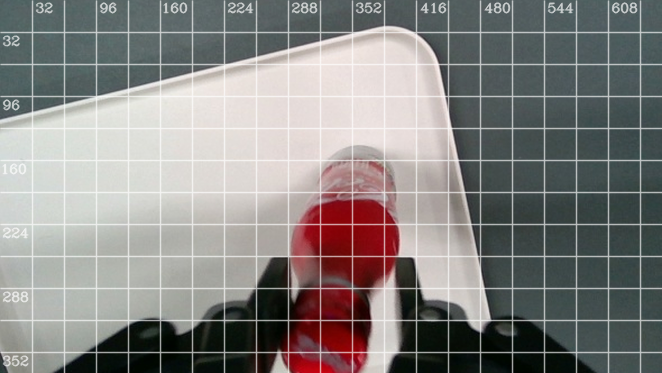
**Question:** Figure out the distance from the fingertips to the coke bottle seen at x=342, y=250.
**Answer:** 1.2 cm

